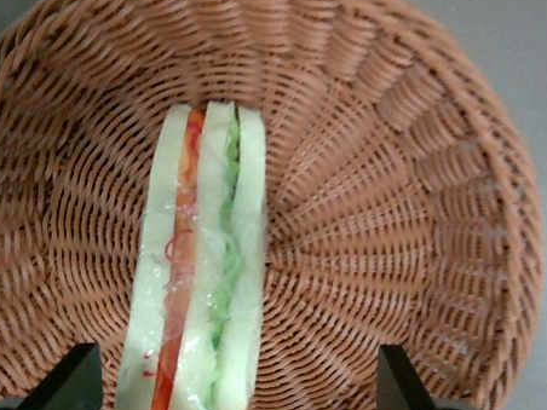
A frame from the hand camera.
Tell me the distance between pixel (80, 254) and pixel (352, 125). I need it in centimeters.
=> Estimated: 16.7cm.
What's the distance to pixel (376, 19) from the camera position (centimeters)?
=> Approximately 19.4cm.
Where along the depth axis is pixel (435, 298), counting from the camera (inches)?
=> It's roughly 10.0in from the lens.
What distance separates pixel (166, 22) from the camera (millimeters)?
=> Pixel (166, 22) sits about 219mm away.
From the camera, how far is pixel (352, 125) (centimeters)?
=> Its depth is about 24.4cm.
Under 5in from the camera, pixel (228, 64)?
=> No
